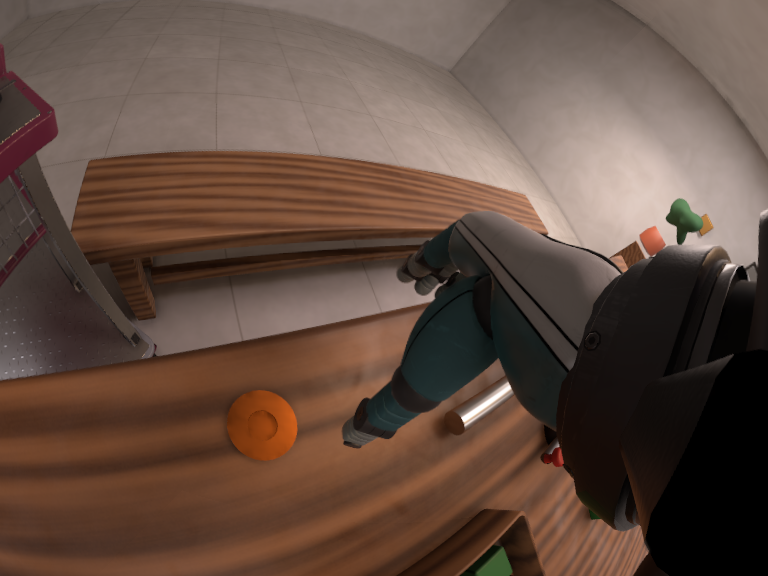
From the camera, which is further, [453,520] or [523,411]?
[523,411]

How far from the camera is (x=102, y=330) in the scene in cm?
57.4

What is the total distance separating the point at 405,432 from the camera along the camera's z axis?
0.260 meters

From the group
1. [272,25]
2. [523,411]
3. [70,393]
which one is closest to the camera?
[70,393]

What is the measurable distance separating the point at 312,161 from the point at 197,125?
1005 millimetres

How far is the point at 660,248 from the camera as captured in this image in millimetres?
2025

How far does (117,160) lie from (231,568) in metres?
0.864

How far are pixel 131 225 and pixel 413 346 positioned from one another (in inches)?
27.11

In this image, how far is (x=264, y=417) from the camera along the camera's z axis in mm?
206

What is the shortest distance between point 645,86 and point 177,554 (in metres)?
5.009

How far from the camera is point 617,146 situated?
9.178 feet

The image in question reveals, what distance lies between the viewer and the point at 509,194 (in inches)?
60.30

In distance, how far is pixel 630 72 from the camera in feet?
7.474

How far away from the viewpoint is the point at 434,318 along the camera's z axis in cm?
9.4

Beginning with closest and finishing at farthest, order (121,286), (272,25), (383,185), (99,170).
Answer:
(99,170) < (121,286) < (383,185) < (272,25)

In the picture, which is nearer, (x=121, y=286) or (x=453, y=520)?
(x=453, y=520)

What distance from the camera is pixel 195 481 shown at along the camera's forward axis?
0.507ft

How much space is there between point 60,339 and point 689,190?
5.082m

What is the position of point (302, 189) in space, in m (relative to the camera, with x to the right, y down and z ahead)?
(-0.223, -0.269, 0.768)

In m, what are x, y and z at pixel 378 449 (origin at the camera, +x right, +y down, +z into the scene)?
(-0.005, 0.143, 0.239)

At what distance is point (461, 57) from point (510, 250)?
633.4 centimetres

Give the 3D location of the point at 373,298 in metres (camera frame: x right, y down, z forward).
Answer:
(-0.046, 0.046, 1.311)

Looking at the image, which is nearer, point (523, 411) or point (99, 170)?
point (523, 411)
